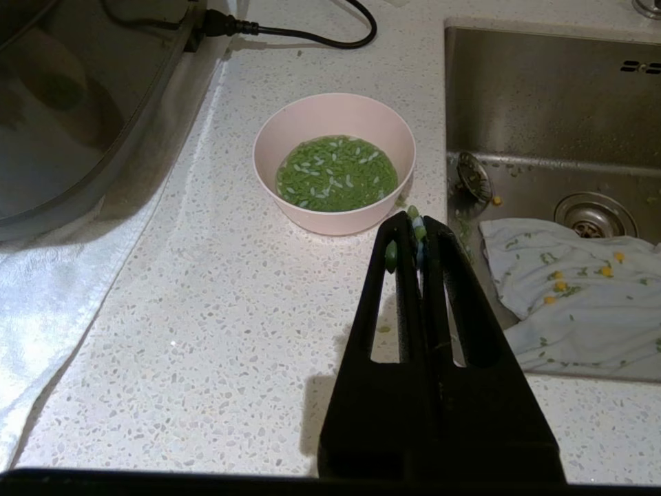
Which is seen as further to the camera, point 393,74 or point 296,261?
point 393,74

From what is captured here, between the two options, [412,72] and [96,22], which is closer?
[96,22]

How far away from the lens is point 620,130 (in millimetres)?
576

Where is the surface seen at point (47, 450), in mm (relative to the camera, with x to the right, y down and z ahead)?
(-168, 121, 284)

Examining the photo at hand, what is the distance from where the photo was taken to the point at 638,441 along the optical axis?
0.815 ft

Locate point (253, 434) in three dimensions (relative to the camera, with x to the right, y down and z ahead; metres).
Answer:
(-0.046, 0.113, 0.278)

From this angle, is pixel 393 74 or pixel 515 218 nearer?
pixel 393 74

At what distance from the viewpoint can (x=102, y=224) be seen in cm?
36.1

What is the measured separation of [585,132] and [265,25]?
442 millimetres

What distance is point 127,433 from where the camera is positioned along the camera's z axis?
28.5cm

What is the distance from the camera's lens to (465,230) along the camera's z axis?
0.591 meters

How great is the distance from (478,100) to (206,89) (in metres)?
0.344

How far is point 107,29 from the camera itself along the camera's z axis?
28.1 centimetres

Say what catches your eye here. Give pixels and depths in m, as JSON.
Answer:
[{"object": "sink", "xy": [620, 103], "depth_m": 0.545}]

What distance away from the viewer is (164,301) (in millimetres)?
329

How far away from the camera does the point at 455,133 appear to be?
0.629 m

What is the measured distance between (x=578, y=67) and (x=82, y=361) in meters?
0.588
